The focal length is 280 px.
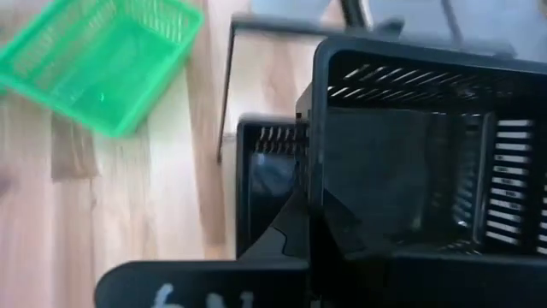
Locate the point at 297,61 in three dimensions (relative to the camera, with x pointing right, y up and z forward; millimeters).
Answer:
(30, 122, 361)

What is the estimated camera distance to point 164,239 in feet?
0.88

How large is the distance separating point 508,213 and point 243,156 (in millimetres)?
174

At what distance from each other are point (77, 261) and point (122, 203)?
0.198 ft

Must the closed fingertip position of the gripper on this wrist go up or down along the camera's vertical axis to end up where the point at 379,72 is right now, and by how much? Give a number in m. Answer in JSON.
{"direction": "up", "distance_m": 0.053}

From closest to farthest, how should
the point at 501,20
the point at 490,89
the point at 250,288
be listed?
the point at 250,288 → the point at 490,89 → the point at 501,20

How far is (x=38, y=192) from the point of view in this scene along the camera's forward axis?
0.822 feet

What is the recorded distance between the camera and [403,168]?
17.3 centimetres

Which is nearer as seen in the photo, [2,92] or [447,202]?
[447,202]

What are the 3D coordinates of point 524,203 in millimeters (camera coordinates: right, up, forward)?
(149, -28, 164)

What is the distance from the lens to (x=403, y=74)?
116 millimetres

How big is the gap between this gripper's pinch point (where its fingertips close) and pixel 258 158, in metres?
0.10

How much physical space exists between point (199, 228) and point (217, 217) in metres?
0.02

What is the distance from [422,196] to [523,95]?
0.246 ft

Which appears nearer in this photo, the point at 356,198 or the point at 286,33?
the point at 356,198

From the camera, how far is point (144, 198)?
27.2 cm

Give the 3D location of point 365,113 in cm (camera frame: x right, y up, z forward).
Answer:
(5.5, 2.5, 16.7)

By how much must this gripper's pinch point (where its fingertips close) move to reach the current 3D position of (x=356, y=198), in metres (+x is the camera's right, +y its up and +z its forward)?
(0.038, -0.007, 0.057)

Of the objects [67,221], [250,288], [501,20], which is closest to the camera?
[250,288]

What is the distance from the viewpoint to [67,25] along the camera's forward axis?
27.1 centimetres

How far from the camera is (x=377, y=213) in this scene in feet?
0.56

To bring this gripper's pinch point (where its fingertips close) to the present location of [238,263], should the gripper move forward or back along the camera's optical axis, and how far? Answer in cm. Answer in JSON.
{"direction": "back", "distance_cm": 7.3}

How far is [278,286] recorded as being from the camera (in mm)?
36

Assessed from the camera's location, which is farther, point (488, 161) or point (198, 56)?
point (198, 56)

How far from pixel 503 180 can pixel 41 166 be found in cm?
37.2

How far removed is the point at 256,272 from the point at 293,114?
31.0 cm

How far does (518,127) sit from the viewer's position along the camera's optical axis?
167 mm
